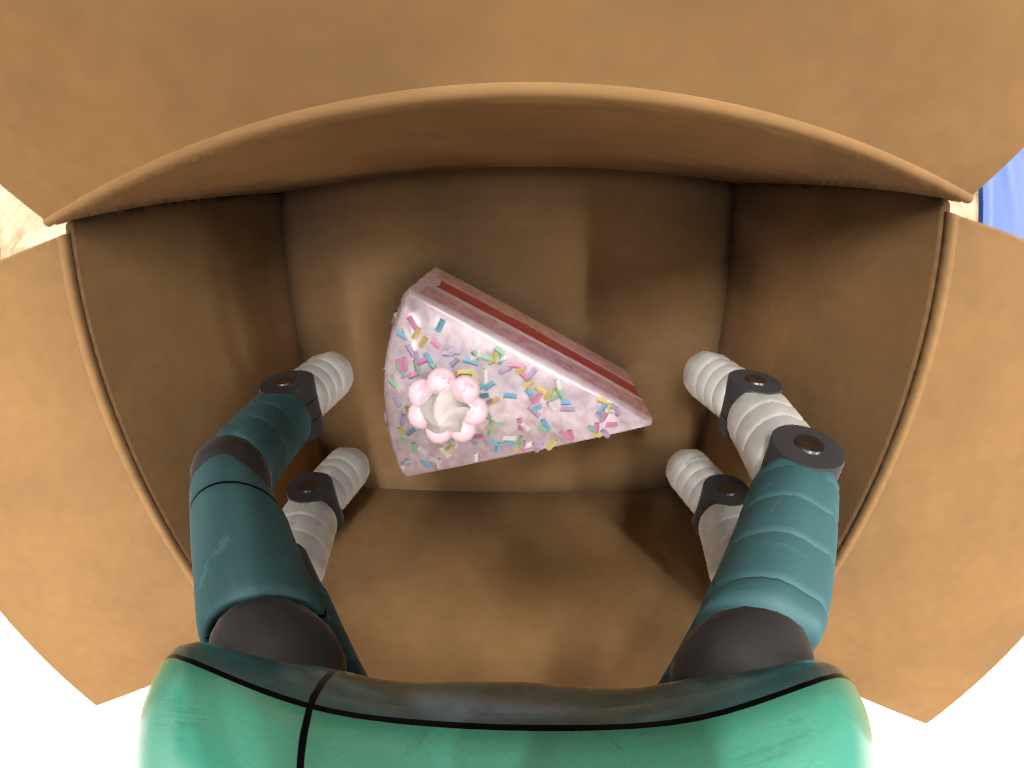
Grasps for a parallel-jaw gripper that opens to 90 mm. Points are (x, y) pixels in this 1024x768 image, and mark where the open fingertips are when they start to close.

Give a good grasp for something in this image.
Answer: [[379, 401], [620, 350]]

